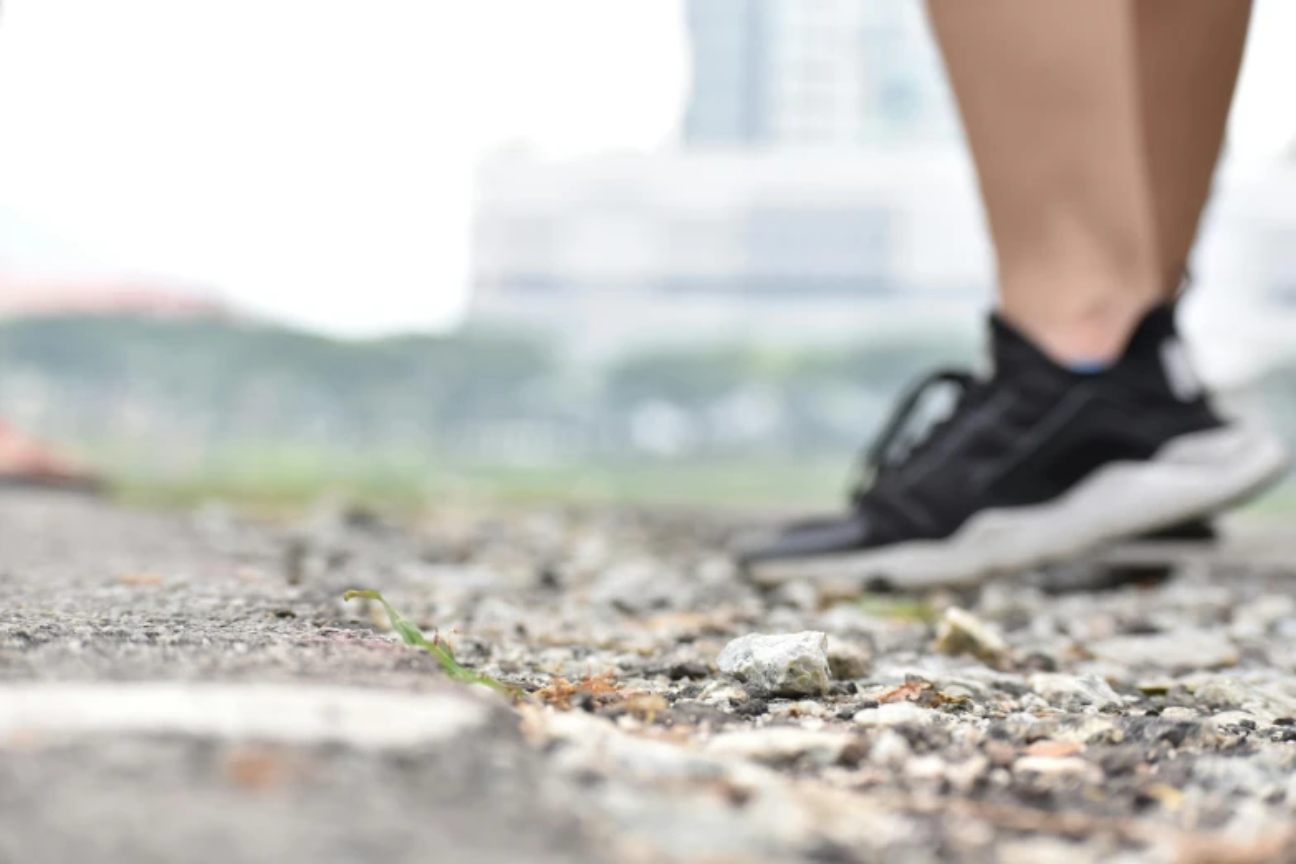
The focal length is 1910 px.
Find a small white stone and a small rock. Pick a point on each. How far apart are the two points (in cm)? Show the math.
Small white stone: at (782, 745), depth ≈ 58.3 cm
Small rock: at (1169, 649), depth ≈ 79.3 cm
Gap across the image ≈ 17.6 cm
Depth gap = 79.3 - 58.3 = 21.0 cm
Straight-line distance = √(gap across the image² + depth gap²) = √(17.6² + 21.0²) = 27.4 cm
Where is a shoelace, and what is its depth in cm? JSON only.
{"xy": [906, 437], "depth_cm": 109.6}
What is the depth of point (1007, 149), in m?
0.934
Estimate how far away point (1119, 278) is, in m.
0.952
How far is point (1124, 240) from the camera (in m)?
0.939
